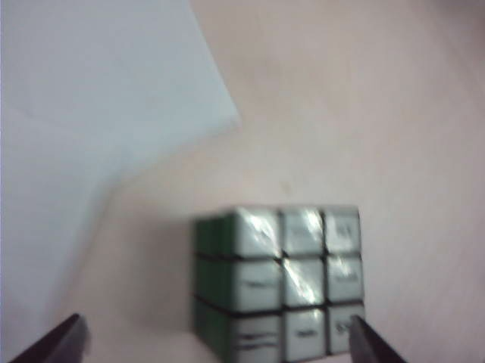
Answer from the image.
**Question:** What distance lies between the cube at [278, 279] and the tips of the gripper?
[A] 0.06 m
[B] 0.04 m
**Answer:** [B]

